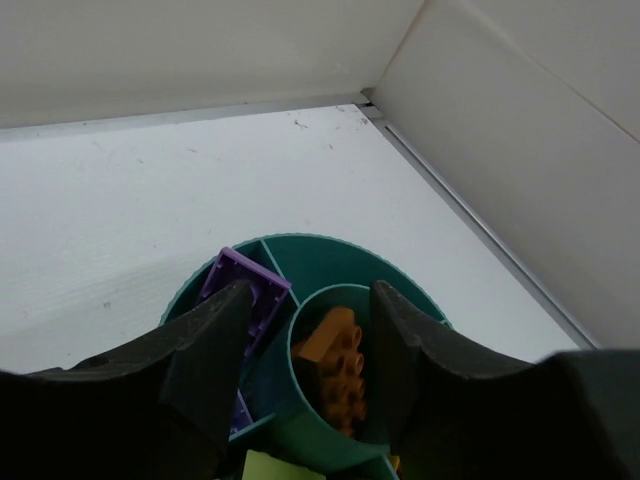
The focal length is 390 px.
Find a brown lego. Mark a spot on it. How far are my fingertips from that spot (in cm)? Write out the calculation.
Where the fingertips would meet: at (307, 288), depth ≈ 14.9 cm
Brown lego: at (332, 344), depth ≈ 15.2 cm
Ahead = object depth − fingertip depth = 15.2 − 14.9 = 0.3 cm
Right of the fingertips ≈ 1.0 cm
Down from the fingertips ≈ 2.2 cm
Straight-line distance = √(ahead² + right² + down²) = √(0.3² + 1.0² + 2.2²) = 2.4 cm
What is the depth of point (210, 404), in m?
0.100
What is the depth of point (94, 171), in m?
0.284
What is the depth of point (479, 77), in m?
0.467
